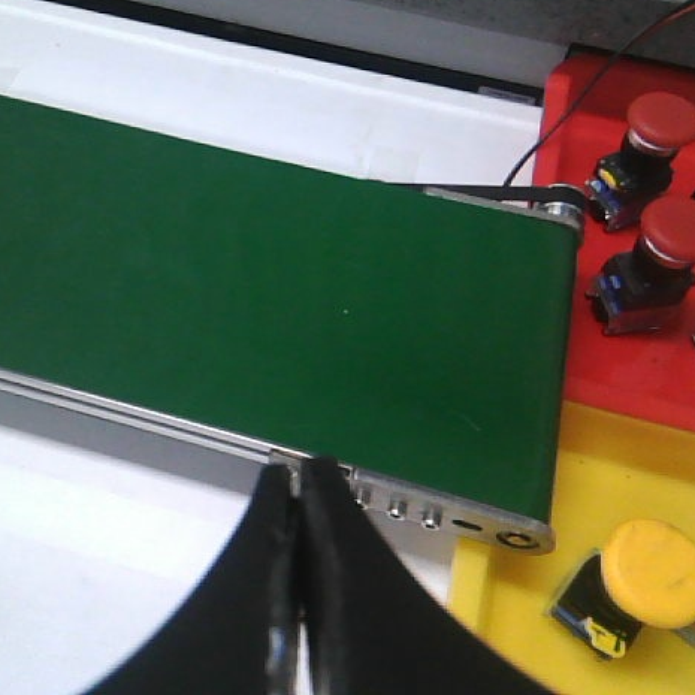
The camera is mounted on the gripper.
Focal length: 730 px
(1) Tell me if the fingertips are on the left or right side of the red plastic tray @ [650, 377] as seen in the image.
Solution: Left.
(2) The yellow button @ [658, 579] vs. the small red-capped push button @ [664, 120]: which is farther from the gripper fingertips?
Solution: The small red-capped push button.
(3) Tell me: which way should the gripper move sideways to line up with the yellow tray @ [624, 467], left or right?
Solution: Right.
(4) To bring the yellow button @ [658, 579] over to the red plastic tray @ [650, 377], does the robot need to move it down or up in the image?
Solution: Up.
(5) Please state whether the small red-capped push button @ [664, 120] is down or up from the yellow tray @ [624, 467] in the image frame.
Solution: Up.
